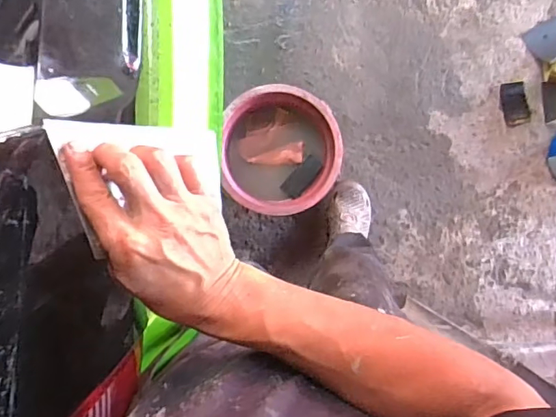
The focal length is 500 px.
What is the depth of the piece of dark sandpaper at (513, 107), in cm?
136.2
